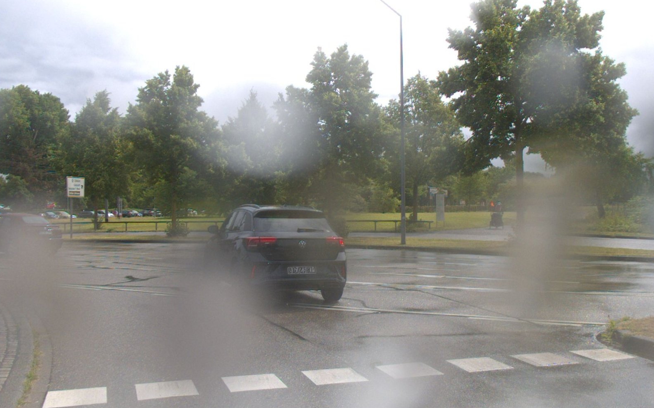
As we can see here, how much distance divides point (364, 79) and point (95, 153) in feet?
73.7

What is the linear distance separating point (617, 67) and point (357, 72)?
1171 cm

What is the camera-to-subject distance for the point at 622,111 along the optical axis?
25578 mm

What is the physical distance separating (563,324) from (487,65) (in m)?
18.4

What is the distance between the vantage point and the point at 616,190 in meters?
54.2

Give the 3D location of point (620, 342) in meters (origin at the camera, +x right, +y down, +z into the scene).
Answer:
(3.36, 1.51, 7.59)

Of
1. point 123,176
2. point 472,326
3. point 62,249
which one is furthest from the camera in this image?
point 123,176

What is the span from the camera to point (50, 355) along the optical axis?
22.5 ft

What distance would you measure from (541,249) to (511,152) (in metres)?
4.69

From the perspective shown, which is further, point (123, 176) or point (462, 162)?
point (123, 176)

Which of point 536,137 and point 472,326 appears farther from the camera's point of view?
point 536,137

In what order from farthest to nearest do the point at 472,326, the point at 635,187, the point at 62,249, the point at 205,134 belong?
the point at 635,187, the point at 205,134, the point at 62,249, the point at 472,326

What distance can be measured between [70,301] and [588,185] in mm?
48354

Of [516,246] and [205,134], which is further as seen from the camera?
[205,134]

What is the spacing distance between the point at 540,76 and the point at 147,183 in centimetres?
2457

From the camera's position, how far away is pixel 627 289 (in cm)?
1288

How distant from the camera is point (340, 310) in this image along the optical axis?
32.5ft

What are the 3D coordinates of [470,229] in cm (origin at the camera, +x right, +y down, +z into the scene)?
(846, 142, 3919)

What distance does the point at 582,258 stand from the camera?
22472mm

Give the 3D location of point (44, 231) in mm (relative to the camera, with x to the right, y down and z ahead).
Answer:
(-9396, 884, 22118)

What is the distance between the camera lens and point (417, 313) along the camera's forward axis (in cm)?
964

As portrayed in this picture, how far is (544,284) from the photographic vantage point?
13.9 meters

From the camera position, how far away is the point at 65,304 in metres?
10.7
